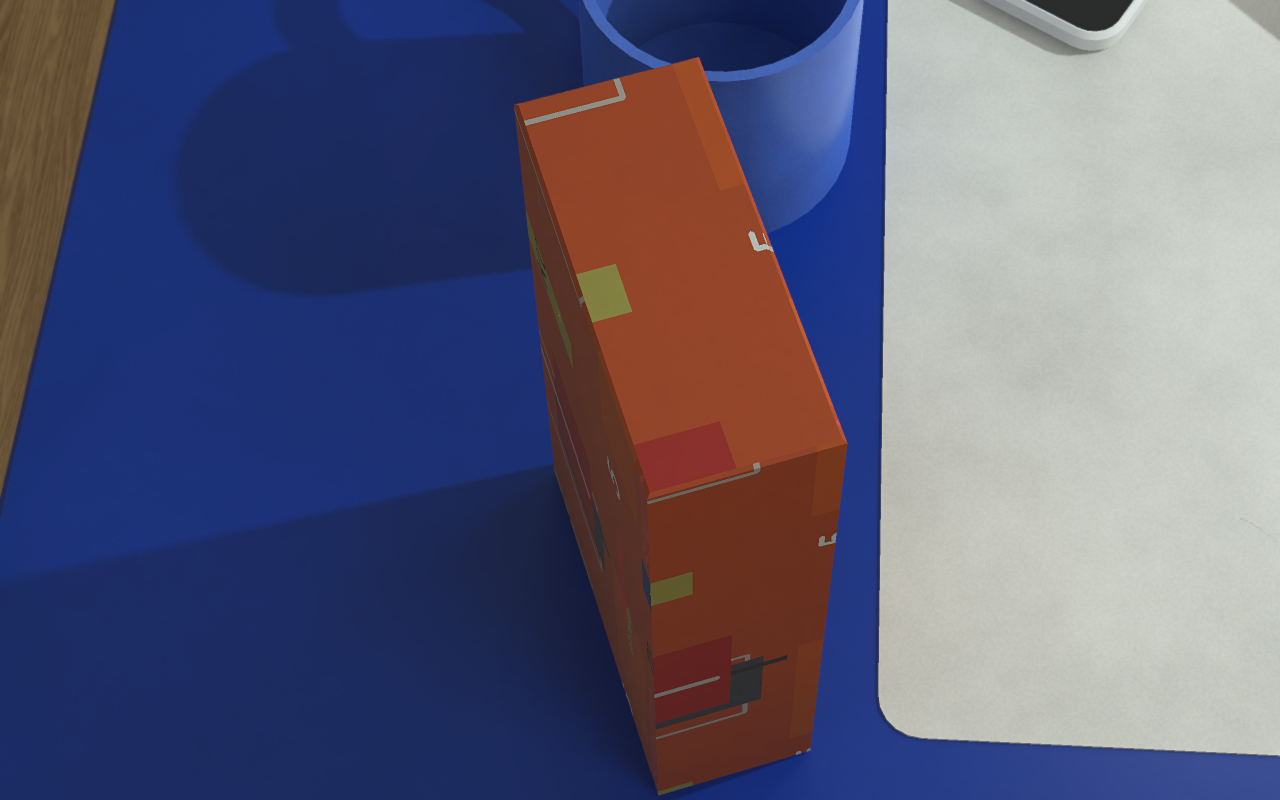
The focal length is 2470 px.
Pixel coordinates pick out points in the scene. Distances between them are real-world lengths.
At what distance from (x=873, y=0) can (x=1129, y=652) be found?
214 mm

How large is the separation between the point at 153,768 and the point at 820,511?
0.703ft

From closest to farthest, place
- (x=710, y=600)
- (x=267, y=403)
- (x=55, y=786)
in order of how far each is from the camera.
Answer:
(x=710, y=600) < (x=55, y=786) < (x=267, y=403)

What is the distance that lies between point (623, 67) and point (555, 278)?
0.426 ft

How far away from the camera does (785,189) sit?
0.67 meters

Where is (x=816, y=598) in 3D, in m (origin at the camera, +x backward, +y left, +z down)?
(-0.530, -0.038, 0.043)

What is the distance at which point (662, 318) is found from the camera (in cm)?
48.0

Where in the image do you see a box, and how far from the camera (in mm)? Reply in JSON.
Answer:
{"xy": [682, 419], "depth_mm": 470}

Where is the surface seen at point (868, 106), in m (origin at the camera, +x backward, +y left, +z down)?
(-0.708, -0.065, -0.084)

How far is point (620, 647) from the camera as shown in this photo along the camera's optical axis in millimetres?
603

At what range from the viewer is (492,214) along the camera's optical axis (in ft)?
2.27

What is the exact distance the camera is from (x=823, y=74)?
636 millimetres

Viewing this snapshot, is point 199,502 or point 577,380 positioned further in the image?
point 199,502

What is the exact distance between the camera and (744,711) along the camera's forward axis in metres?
0.58

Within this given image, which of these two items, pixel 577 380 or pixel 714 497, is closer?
pixel 714 497

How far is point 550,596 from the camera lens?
63.8cm

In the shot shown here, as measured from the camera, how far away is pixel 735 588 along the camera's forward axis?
51.2cm

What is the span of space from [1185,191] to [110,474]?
0.31 metres
